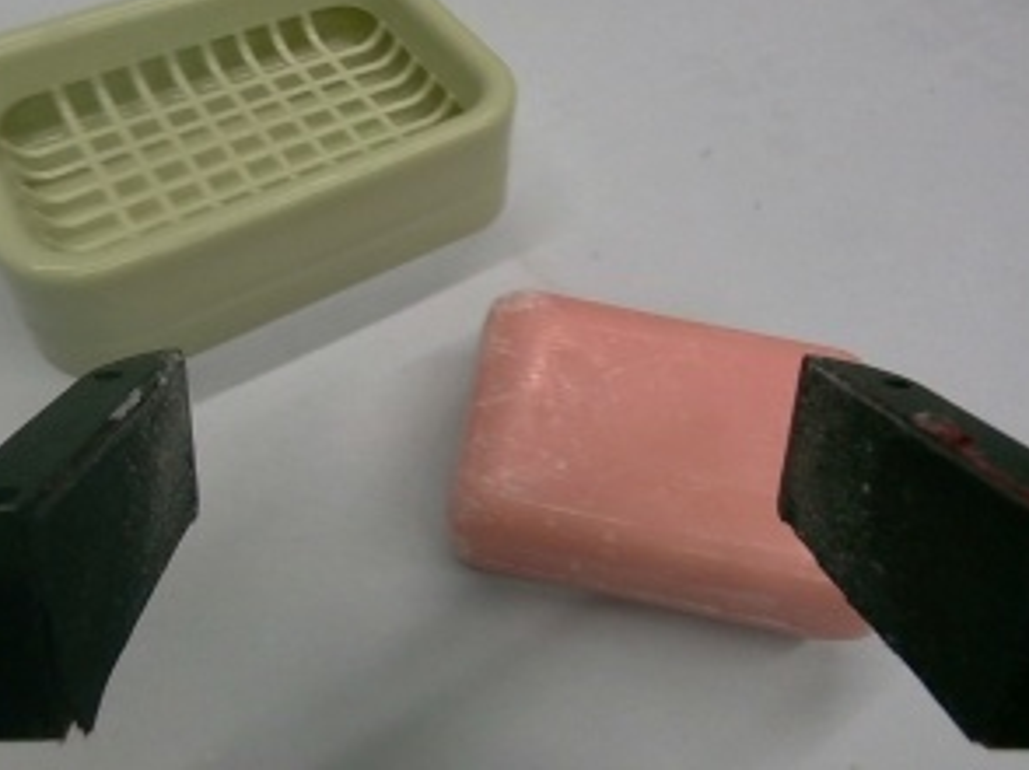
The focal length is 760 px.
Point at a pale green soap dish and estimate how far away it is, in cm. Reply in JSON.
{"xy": [229, 138], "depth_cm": 18.6}
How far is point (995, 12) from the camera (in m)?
0.267
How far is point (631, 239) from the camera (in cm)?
19.7
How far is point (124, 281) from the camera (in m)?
0.147
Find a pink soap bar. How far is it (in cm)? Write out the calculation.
Pixel: (631, 414)
Edge pixels: (652, 599), (705, 327)
Size in pixels = √((705 − 652)² + (599 − 327)²) = 277 px
Physical size ≈ 5.1 cm
Distance from the camera = focal length × physical size ÷ size in pixels = 760 × 5.1 ÷ 277 = 14.0 cm
